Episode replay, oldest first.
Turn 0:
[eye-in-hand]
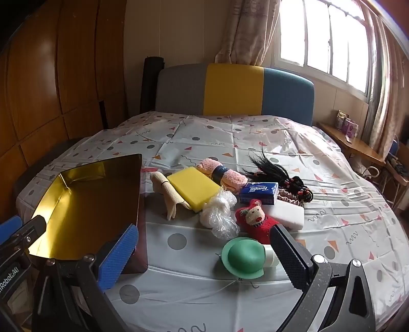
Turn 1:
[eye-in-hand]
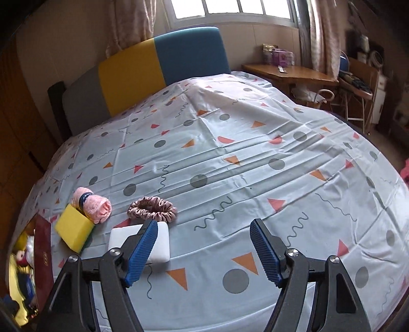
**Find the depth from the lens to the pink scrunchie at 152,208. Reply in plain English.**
That's 235mm.

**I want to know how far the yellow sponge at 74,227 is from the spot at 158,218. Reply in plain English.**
176mm

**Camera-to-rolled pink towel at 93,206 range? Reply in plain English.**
The camera is 228mm from the rolled pink towel at 93,206.

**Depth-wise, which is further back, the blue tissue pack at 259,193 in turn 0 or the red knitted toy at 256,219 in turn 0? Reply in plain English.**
The blue tissue pack, by depth.

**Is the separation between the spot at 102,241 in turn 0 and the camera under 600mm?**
yes

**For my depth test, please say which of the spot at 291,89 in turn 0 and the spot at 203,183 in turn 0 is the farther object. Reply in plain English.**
The spot at 291,89 in turn 0 is further away.

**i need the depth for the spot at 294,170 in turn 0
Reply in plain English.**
Looks like 425mm.

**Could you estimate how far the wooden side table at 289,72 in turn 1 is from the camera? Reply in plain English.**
The camera is 674mm from the wooden side table at 289,72 in turn 1.

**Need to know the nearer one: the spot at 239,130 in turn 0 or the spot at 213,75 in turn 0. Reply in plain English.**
It looks like the spot at 239,130 in turn 0 is nearer.

